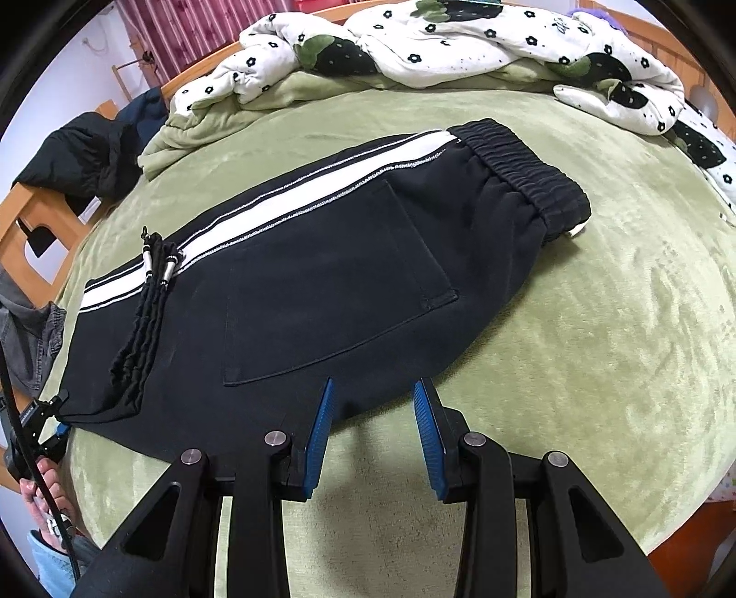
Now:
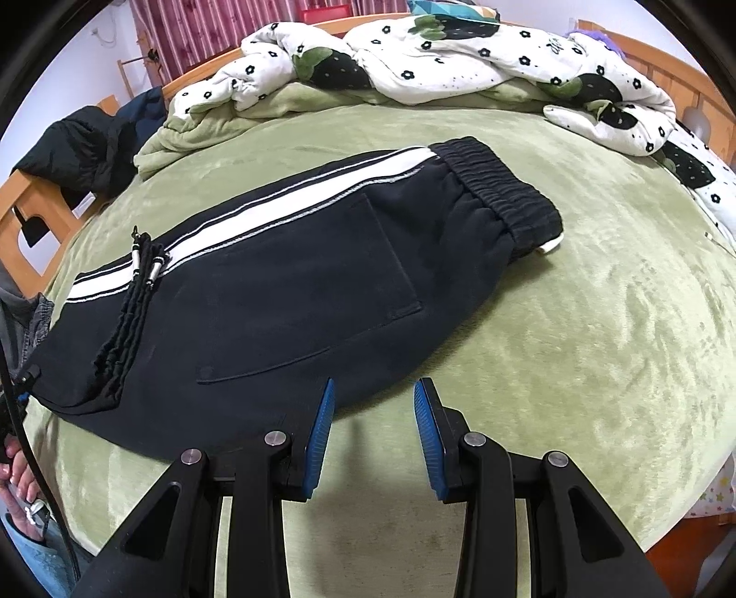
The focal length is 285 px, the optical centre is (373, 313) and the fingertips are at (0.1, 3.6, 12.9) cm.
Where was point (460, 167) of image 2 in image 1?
[484, 149]
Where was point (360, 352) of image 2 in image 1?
[396, 344]
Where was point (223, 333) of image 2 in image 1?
[246, 331]
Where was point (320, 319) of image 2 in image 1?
[350, 313]
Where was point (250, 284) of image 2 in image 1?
[271, 279]
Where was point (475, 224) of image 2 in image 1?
[506, 208]
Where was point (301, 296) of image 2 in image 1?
[327, 289]
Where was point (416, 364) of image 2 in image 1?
[456, 354]
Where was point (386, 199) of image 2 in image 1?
[409, 185]
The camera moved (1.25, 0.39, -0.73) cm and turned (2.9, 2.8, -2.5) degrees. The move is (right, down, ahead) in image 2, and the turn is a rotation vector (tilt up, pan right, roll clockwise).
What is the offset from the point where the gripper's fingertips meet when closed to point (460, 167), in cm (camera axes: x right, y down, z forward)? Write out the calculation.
In image 1: (484, 149)
Lens distortion: too large to triangulate
Depth by eye ≈ 21.3 cm
Right of the camera ≈ 7.5 cm
Down from the camera ≈ -12.6 cm
Offset = (right, down, depth) - fingertips = (7.5, -12.6, 21.3) - (0.1, 3.6, 12.9) = (7.4, -16.2, 8.4) cm
Between the fingers? no
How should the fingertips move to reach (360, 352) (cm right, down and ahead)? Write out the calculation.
In image 1: (396, 344)
Lens distortion: small
Corrected for the turn = (396, 344) rotated by (-2.9, -2.8, 2.5) degrees = (380, 359)
Parallax in x = 380 - 360 = 20 px
Pixels from centre = 380 - 373 = 7 px
Depth = (focal length · move right - pixels from centre · move ahead) / parallax = (285 · 1.25 - 7 · (-0.73)) / 20 = (356.25 - (-5.11)) / 20 = 361.36 / 20 = 18.1 cm
Right of the camera = (x - centre x) · depth / focal length = (360 - 373) · 18.1 / 285 = -0.8 cm
Down from the camera = (y - centre y) · depth / focal length = (352 - 313) · 18.1 / 285 = 2.5 cm
Offset = (right, down, depth) - fingertips = (-0.8, 2.5, 18.1) - (0.1, 3.6, 12.9) = (-0.9, -1.1, 5.2) cm
Between the fingers? no
